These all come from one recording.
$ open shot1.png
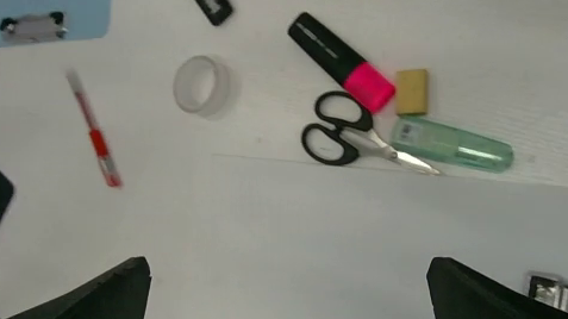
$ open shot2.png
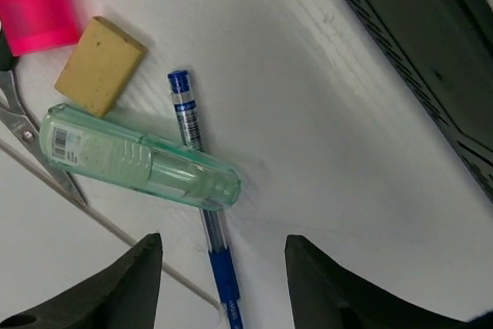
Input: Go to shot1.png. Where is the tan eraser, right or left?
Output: right
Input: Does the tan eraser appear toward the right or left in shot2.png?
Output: left
